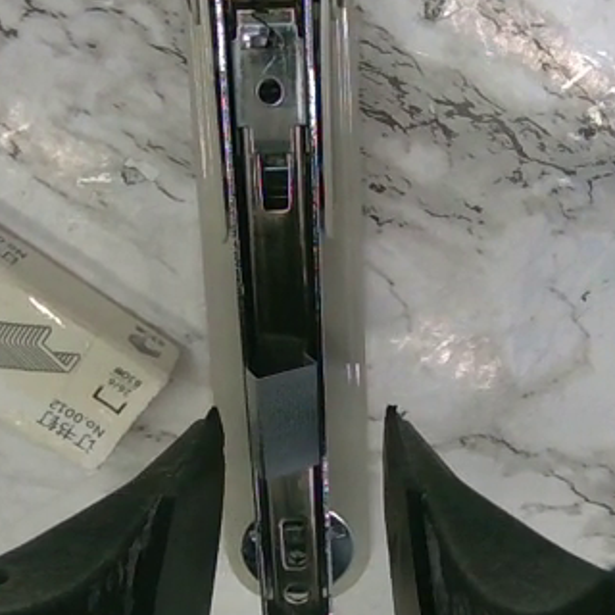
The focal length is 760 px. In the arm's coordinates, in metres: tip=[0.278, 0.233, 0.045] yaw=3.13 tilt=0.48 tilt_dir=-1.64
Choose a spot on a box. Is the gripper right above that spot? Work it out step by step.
Box: pixel (10, 331)
Where the gripper would land: (303, 436)
Offset right in the picture ≈ -0.059 m
Offset up in the picture ≈ 0.018 m
Picture right, in the arm's axes = (cos(yaw), sin(yaw)) = (cos(3.13), sin(3.13)) = (-1.000, 0.012)
Picture up, in the arm's axes = (-sin(yaw), cos(yaw)) = (-0.012, -1.000)
Move = offset right × picture right + offset up × picture up = -0.059 × (-1.000, 0.012) + 0.018 × (-0.012, -1.000) = (0.059, -0.019) m
Goal = tip + move = (0.278, 0.233) + (0.059, -0.019) = (0.337, 0.214) m
Length of the move = √(0.059² + (-0.019)²) = 0.062 m
Lined up (within 0.02 m)? 0.062 ≥ 0.02, so no
